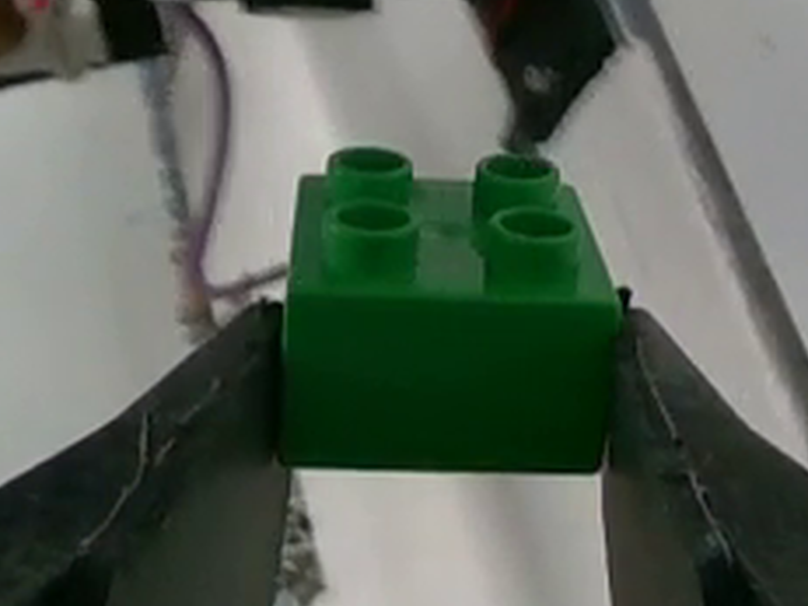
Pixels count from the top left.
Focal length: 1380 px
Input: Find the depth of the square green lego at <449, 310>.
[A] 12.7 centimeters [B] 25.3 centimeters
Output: [A] 12.7 centimeters
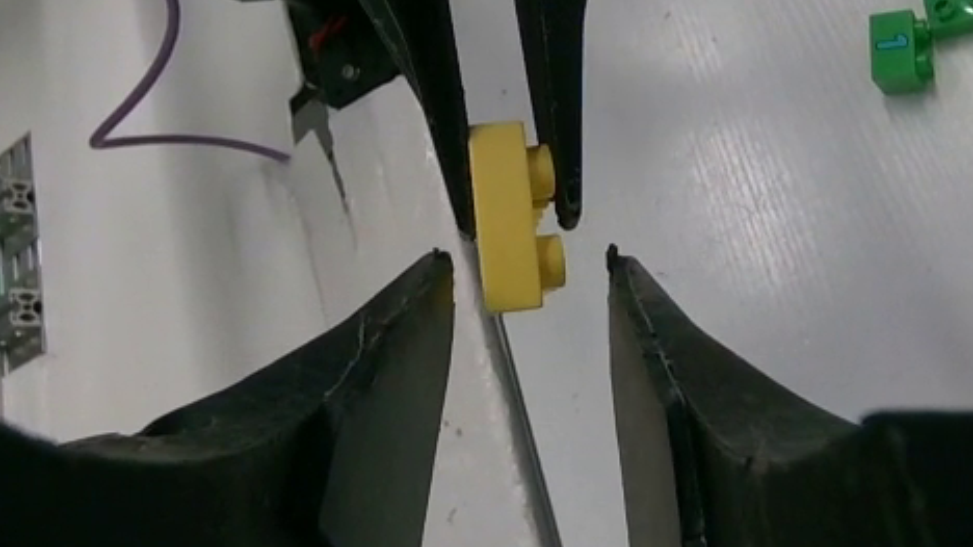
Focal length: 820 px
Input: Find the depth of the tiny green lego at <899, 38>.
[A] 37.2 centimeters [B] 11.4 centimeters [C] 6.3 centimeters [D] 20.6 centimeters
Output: [A] 37.2 centimeters
